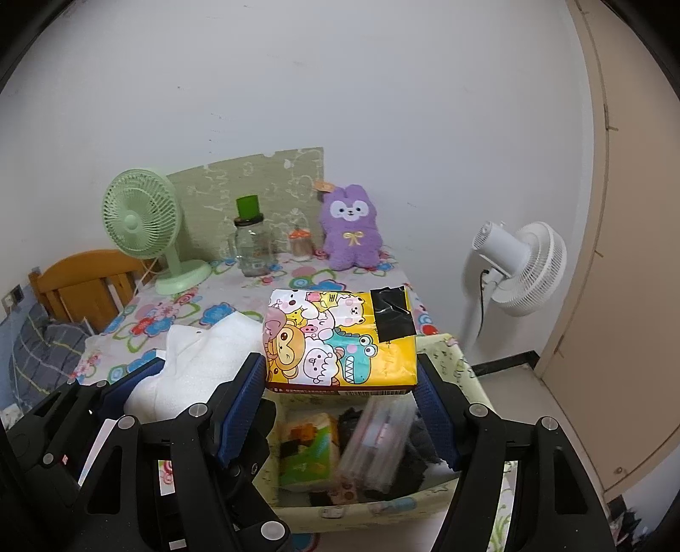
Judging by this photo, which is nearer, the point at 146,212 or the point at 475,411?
the point at 475,411

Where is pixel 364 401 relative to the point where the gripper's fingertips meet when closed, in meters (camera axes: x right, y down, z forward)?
(0.025, 0.071, 0.109)

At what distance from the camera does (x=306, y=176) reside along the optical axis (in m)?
0.628

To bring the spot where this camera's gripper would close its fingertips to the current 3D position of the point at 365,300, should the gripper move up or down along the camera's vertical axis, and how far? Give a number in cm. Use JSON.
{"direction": "up", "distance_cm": 3.2}

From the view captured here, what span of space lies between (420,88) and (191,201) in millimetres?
703

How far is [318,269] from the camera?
61.0 centimetres

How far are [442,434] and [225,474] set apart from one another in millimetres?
73

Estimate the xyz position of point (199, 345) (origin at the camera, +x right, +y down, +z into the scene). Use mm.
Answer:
(-72, 28, 120)

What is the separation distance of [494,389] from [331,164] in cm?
119.3

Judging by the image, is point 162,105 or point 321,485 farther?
point 162,105

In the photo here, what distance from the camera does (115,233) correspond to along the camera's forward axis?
0.425 m

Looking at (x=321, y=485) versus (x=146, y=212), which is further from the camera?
(x=146, y=212)

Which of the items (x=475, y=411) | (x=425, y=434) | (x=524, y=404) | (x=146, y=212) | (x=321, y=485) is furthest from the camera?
(x=524, y=404)

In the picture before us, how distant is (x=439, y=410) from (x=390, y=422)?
0.147 metres

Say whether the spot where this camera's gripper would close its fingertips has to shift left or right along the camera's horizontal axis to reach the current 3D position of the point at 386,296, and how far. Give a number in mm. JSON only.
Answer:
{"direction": "right", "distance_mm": 23}

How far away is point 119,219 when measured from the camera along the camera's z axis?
1.315 feet

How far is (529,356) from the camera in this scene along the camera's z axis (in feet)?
3.570

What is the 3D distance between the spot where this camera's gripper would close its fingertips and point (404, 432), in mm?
119

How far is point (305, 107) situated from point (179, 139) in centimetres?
35.4

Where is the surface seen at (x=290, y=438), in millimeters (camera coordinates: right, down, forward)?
(-45, 140, 218)

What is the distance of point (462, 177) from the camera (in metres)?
0.644

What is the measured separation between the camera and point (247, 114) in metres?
0.527

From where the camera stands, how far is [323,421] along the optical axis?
0.222 m

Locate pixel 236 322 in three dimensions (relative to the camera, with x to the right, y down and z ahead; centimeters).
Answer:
(-5.3, 1.6, 12.9)

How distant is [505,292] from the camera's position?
0.616m

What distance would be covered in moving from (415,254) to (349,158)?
0.342m

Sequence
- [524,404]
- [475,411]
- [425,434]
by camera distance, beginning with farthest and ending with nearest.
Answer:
[524,404] > [425,434] > [475,411]
